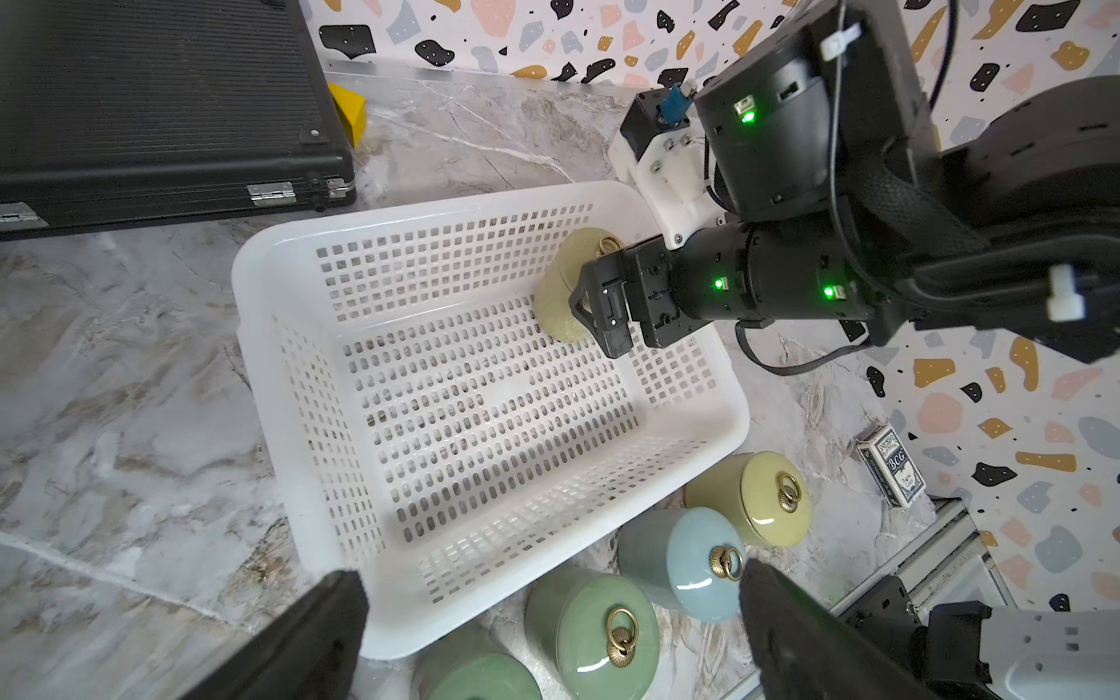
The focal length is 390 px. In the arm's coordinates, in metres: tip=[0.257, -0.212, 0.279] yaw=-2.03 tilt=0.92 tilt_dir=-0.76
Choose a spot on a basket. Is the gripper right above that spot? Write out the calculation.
Basket: pixel (468, 445)
Going straight down, the gripper lands at: (441, 552)
Gap right in the image: about 0.017 m
Gap up in the image: about 0.082 m
Image right, in the arm's axes = (cos(yaw), sin(yaw)) = (cos(-2.03), sin(-2.03)) = (-0.443, -0.896)
Image up, in the arm's axes = (-sin(yaw), cos(yaw)) = (0.896, -0.443)
Move = gap right * image right + gap up * image up = 0.017 * (-0.443, -0.896) + 0.082 * (0.896, -0.443) = (0.066, -0.052) m
Target = tip + move = (0.257, -0.212) + (0.066, -0.052) = (0.323, -0.264) m
Length of the move = sqrt(0.066^2 + (-0.052)^2) = 0.084 m
Lined up (within 0.02 m)? 0.084 >= 0.02, so no
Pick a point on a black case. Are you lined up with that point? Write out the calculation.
Black case: pixel (169, 115)
Going straight down, the gripper lands at: (441, 552)
Gap right in the image: about -0.238 m
Gap up in the image: about 0.293 m
Image right, in the arm's axes = (cos(yaw), sin(yaw)) = (cos(-2.03), sin(-2.03)) = (-0.443, -0.896)
Image up, in the arm's axes = (-sin(yaw), cos(yaw)) = (0.896, -0.443)
Move = gap right * image right + gap up * image up = -0.238 * (-0.443, -0.896) + 0.293 * (0.896, -0.443) = (0.368, 0.083) m
Target = tip + move = (0.257, -0.212) + (0.368, 0.083) = (0.625, -0.129) m
Length of the move = sqrt(0.368^2 + 0.083^2) = 0.377 m
Lined up (within 0.02 m)? 0.377 >= 0.02, so no
